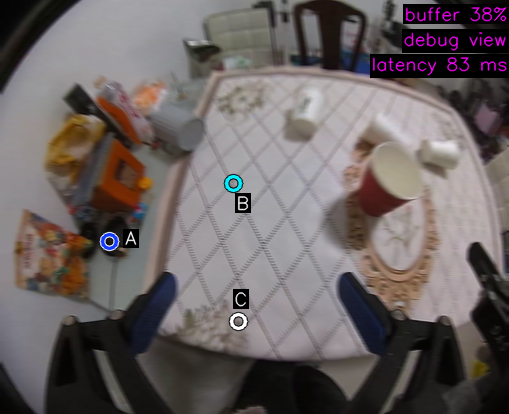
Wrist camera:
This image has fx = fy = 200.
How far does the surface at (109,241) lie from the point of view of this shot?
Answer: 35cm.
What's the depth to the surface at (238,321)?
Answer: 27cm.
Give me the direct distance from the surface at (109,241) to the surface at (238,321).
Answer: 33cm.
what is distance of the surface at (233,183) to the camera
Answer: 36cm.
